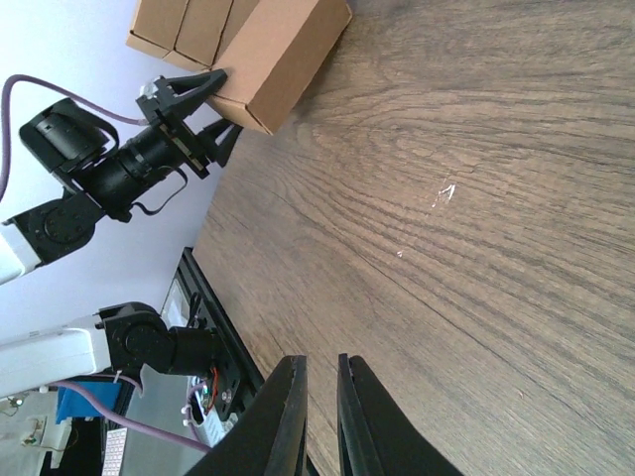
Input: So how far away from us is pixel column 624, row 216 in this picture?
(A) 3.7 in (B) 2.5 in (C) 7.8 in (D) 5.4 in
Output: C
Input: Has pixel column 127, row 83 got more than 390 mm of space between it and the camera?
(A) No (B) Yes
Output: B
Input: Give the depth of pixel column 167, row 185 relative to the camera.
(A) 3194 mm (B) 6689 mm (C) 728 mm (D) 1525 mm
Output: C
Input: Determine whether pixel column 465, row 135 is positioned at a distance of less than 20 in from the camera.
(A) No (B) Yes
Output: B
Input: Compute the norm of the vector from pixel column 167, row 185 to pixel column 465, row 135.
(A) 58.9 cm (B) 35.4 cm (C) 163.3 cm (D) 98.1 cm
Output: A
